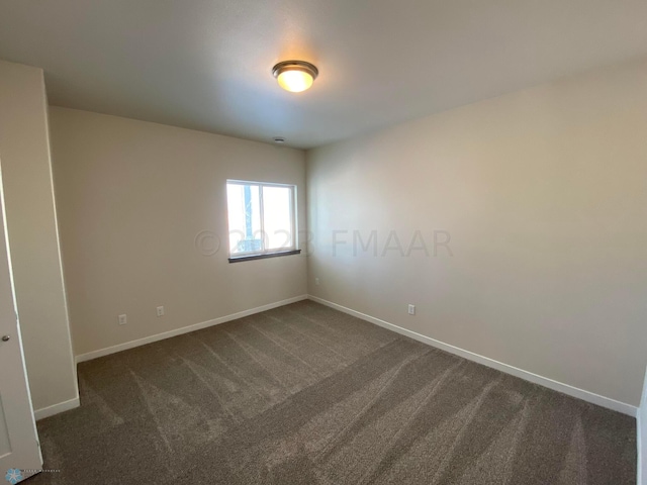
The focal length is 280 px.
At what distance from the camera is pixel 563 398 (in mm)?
2234

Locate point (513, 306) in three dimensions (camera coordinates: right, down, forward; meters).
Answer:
(1.73, 0.58, 2.53)

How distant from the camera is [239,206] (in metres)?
4.03

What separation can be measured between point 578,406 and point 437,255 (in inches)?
63.4

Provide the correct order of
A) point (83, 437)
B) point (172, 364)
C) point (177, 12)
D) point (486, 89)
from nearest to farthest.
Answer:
point (177, 12) < point (83, 437) < point (486, 89) < point (172, 364)

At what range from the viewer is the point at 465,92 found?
2373 millimetres

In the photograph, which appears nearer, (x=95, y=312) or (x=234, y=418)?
(x=234, y=418)

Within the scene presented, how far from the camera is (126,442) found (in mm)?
1850

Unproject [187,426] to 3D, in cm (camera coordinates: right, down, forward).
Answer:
(-97, 132, 199)

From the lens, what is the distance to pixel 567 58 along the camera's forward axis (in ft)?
6.05

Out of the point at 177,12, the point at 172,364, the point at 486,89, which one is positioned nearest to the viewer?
the point at 177,12

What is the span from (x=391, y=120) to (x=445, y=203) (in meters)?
1.10

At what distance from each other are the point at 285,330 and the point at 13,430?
237 centimetres

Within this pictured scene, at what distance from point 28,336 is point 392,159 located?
3.64m

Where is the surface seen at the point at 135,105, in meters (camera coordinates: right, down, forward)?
(-1.75, -1.28, 2.60)

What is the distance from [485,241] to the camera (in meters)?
2.65

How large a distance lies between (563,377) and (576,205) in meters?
1.41

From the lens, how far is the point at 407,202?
127 inches

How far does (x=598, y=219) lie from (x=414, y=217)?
1.50m

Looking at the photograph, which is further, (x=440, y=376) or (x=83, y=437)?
(x=440, y=376)

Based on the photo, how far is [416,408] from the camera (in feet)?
6.98

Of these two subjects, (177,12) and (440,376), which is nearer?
(177,12)

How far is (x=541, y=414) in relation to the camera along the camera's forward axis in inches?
80.9
